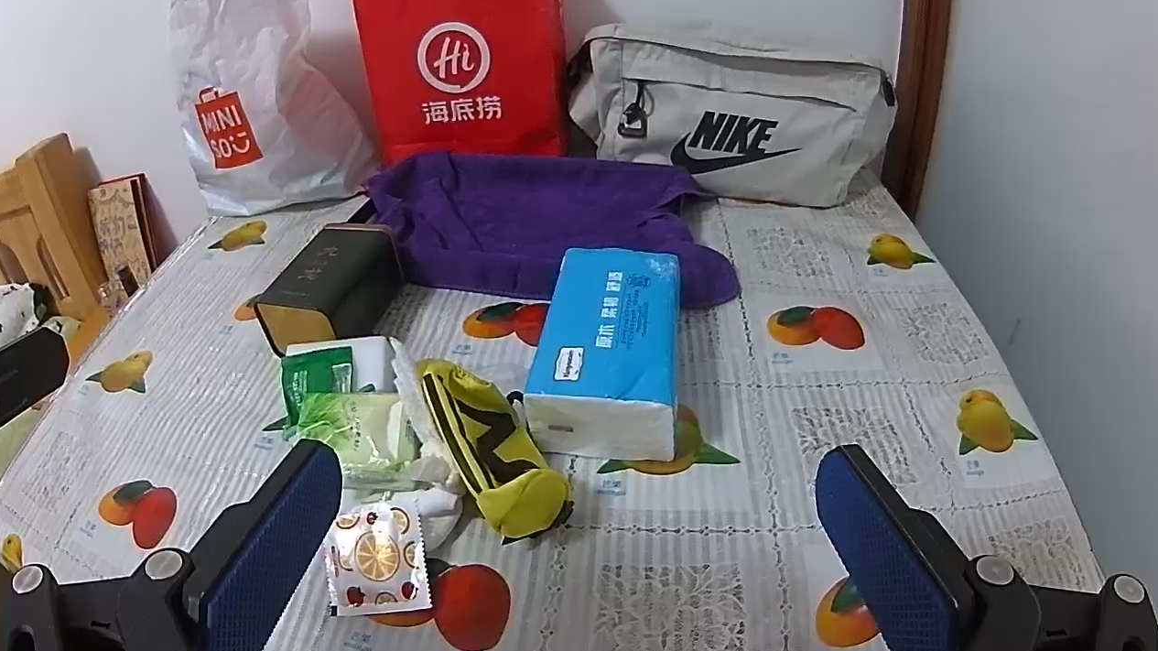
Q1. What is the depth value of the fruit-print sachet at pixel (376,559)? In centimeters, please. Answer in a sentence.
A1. The depth of the fruit-print sachet at pixel (376,559) is 27.1 cm.

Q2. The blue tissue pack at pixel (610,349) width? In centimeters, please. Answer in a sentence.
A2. The estimated width of the blue tissue pack at pixel (610,349) is 8.8 cm.

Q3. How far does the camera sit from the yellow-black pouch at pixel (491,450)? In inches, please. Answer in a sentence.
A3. The yellow-black pouch at pixel (491,450) lies at roughly 11.3 in from the camera.

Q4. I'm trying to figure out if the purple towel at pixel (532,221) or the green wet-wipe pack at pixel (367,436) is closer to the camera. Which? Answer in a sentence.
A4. Depth-wise, of the purple towel at pixel (532,221) and the green wet-wipe pack at pixel (367,436), the nearer is the green wet-wipe pack.

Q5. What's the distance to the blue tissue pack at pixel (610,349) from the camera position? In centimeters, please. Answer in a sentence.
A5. The estimated depth of the blue tissue pack at pixel (610,349) from the camera is 34.2 cm.

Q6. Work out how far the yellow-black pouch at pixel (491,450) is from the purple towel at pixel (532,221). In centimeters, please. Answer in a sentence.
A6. As the crow flies, the yellow-black pouch at pixel (491,450) to the purple towel at pixel (532,221) is 33.8 cm.

